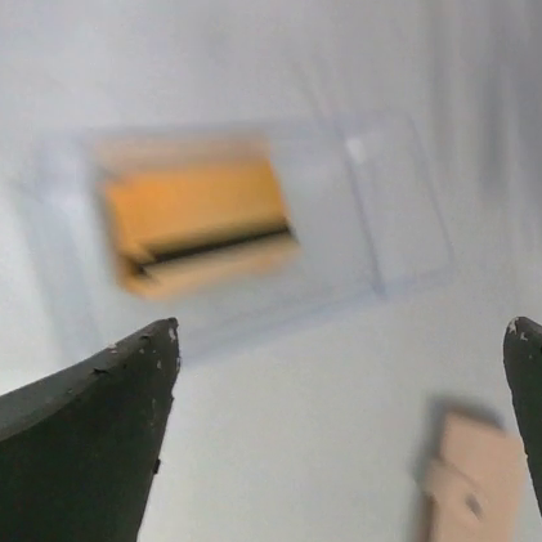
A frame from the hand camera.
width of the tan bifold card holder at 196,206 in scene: 9.3 cm
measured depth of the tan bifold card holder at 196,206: 28.2 cm
